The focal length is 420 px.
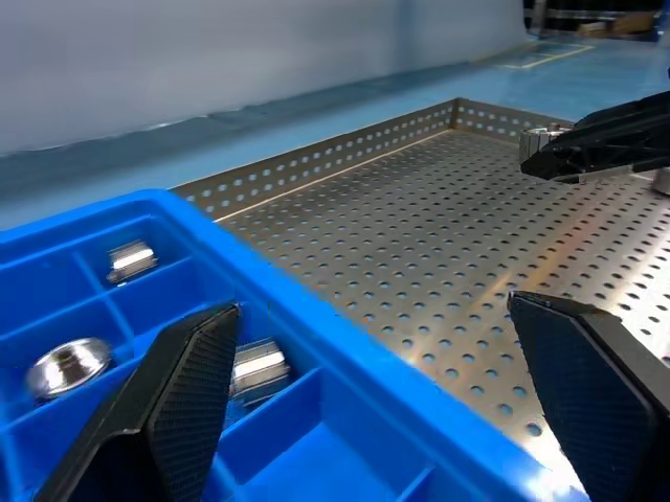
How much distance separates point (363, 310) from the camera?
10.08 inches

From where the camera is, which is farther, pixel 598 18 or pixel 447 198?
pixel 598 18

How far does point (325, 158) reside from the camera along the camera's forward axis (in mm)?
413

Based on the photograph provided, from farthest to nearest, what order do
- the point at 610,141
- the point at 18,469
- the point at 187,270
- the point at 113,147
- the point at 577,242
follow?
1. the point at 113,147
2. the point at 577,242
3. the point at 187,270
4. the point at 610,141
5. the point at 18,469

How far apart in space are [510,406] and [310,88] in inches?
25.23

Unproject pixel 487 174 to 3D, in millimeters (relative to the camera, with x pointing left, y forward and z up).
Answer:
(-156, 419, 84)

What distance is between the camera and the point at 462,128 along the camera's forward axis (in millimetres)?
529

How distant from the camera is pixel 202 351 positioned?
3.19 inches

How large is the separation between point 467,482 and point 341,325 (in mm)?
68

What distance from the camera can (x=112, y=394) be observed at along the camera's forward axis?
6.7 cm

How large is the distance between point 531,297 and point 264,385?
0.379ft

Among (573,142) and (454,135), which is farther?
(454,135)

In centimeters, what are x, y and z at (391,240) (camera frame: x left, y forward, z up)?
(-4.4, 32.2, 1.3)

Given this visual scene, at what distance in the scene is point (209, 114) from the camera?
24.06 inches

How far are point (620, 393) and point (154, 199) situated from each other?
259mm

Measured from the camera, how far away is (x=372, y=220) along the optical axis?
1.141ft

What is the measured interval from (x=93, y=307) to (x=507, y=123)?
0.470 metres

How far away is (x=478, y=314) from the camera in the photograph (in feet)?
0.820

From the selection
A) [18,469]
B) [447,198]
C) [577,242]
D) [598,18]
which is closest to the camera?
[18,469]

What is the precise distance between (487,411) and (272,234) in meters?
0.207

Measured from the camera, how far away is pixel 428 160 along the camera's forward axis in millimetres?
454

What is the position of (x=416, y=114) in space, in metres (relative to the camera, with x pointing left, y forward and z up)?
(-0.096, 0.482, 0.167)
